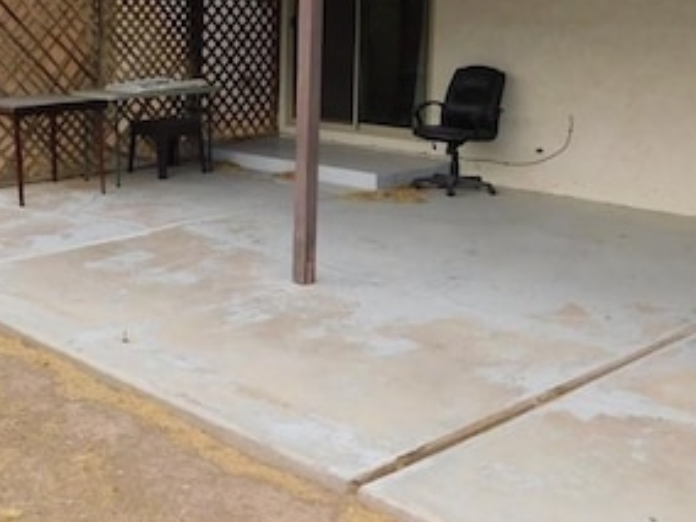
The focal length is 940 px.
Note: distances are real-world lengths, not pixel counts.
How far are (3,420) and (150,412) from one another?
500 millimetres

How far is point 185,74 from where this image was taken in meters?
7.91

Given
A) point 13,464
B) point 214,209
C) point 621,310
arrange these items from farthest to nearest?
point 214,209 → point 621,310 → point 13,464

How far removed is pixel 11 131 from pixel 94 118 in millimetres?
679

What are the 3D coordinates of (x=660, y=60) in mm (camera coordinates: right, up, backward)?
(2017, 1335, -6409)

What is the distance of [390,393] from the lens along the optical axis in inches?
134

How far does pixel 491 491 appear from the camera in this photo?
110 inches

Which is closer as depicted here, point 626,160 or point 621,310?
point 621,310

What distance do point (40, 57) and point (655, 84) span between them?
4395mm

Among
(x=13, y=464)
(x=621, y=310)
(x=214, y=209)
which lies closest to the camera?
(x=13, y=464)

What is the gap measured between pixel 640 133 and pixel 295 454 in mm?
4453

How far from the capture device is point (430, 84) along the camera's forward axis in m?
7.61

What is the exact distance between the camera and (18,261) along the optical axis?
489 centimetres

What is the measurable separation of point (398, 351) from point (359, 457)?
3.02 feet

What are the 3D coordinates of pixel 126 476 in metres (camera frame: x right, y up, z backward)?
(-0.66, -0.64, -2.82)

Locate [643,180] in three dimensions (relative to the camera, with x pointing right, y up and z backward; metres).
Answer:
(1.94, 0.57, -6.64)

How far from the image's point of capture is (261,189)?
23.0 ft

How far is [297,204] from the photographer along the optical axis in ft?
15.0

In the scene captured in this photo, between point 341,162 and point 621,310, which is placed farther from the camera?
point 341,162

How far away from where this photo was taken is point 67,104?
6.36m

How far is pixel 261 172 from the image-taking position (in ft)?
25.4

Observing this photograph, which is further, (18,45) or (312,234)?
(18,45)

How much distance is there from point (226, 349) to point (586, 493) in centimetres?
150
